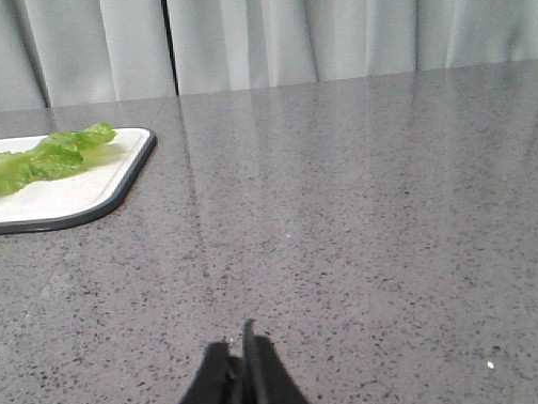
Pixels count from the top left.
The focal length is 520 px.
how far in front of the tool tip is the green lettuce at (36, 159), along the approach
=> about 14.7 inches
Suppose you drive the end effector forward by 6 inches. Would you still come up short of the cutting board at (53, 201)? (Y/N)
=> Y
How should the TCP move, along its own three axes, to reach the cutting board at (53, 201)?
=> left: 5.8 inches, then down: 2.0 inches, then forward: 12.1 inches
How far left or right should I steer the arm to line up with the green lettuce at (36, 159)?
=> left: 7.1 inches
